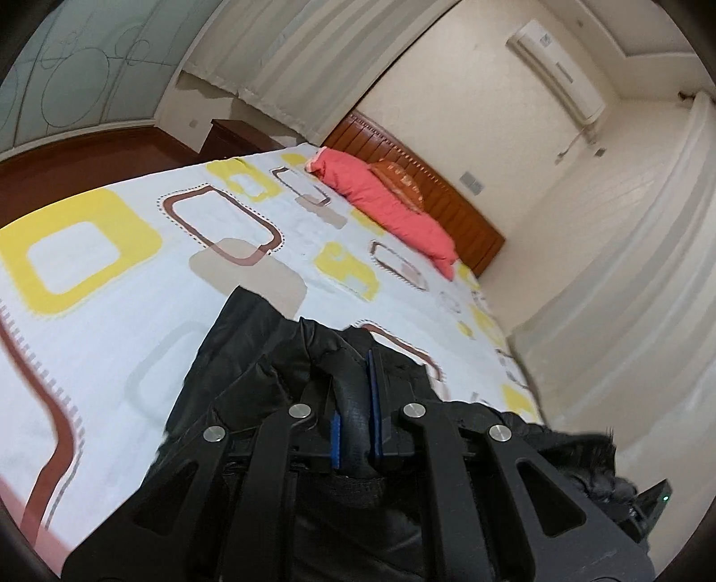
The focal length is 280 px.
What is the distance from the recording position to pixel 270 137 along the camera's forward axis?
149.6cm

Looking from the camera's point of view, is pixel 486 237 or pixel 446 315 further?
pixel 486 237

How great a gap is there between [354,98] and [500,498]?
170.2cm

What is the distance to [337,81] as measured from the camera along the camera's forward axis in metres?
1.300

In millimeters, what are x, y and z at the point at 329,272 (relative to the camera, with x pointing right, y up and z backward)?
(-64, 41, -617)

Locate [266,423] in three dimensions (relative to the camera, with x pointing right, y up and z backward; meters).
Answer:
(-0.026, -0.038, -0.070)

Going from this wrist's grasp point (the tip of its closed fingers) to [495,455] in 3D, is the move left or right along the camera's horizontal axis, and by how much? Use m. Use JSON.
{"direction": "right", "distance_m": 0.036}

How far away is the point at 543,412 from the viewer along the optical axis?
2.585ft

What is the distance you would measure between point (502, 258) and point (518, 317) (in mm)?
565

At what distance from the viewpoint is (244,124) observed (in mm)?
1435

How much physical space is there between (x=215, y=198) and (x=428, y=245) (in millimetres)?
971

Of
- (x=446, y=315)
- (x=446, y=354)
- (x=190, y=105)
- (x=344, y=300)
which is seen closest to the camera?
(x=344, y=300)

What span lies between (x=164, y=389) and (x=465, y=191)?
1847 millimetres

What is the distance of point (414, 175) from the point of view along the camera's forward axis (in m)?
1.583

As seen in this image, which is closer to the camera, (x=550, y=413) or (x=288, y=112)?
(x=550, y=413)

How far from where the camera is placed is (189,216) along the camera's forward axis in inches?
16.93

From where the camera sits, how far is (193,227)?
1.377 ft

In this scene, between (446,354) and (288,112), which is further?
(288,112)

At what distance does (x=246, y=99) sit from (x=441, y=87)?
1205 millimetres

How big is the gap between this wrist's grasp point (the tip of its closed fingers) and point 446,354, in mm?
640

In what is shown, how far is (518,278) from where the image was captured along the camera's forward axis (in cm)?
141.5

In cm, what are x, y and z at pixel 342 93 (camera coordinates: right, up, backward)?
(-8.7, 113.9, -130.1)

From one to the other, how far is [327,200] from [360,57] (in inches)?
41.71

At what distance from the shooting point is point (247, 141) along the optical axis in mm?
1236

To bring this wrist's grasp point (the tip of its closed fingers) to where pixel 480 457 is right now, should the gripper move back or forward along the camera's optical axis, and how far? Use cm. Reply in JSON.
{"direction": "back", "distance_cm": 6.9}

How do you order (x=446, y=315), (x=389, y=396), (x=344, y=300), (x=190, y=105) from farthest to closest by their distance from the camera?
1. (x=190, y=105)
2. (x=446, y=315)
3. (x=344, y=300)
4. (x=389, y=396)

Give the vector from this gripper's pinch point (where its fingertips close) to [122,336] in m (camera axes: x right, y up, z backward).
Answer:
(-0.255, -0.015, -0.086)
